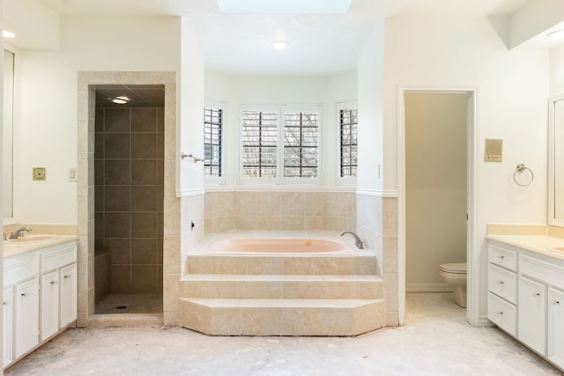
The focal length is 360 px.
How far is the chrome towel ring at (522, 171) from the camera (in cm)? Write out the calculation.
Edge pixels: (523, 163), (523, 187)
True size ≈ 20.2 cm
Size in pixels = 187 - 163 = 24 px
Depth = focal length · true size / size in pixels = 360 · 20.2 / 24 = 303.0 cm
